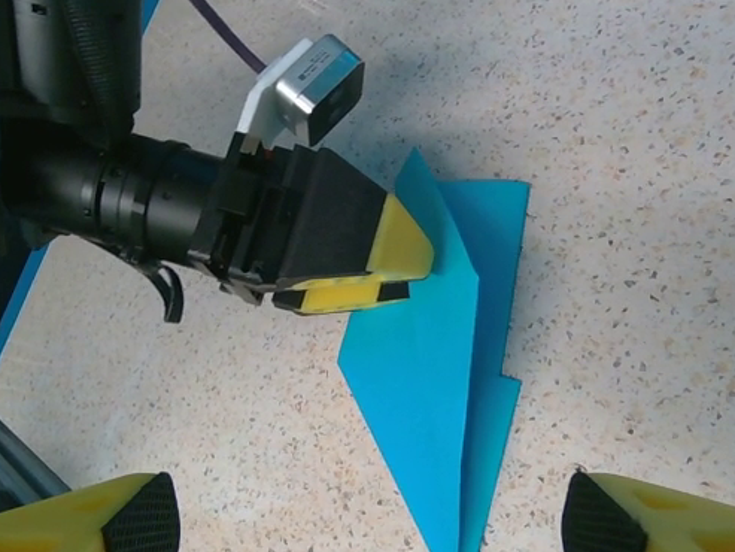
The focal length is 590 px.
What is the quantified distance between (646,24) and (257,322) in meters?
0.276

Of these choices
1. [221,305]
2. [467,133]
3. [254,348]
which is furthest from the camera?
[221,305]

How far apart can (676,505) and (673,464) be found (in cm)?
15.8

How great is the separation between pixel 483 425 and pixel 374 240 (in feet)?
0.319

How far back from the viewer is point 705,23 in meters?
0.266

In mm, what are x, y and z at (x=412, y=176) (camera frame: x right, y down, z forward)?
(24, -53, 313)

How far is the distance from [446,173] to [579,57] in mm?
89

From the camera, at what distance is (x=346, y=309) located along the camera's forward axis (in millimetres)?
306

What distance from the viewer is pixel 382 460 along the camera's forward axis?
288 mm

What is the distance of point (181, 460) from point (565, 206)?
11.26 inches

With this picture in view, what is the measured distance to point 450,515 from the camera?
0.822 feet

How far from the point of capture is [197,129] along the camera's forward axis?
0.531 m

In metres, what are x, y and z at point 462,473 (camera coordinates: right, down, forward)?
(0.042, 0.088, 0.259)

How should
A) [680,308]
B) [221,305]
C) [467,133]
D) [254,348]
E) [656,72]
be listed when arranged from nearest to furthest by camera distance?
[680,308], [656,72], [467,133], [254,348], [221,305]

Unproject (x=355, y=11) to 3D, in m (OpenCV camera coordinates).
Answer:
(-0.009, -0.199, 0.441)

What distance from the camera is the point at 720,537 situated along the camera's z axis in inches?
2.75

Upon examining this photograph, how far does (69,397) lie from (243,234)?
359 millimetres

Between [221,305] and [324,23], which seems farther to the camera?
[324,23]

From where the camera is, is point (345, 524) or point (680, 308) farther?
point (345, 524)

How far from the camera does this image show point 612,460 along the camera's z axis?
22.6 centimetres

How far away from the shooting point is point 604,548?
8.0 centimetres

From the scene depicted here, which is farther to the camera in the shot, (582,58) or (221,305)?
(221,305)

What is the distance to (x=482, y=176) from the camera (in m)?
0.313
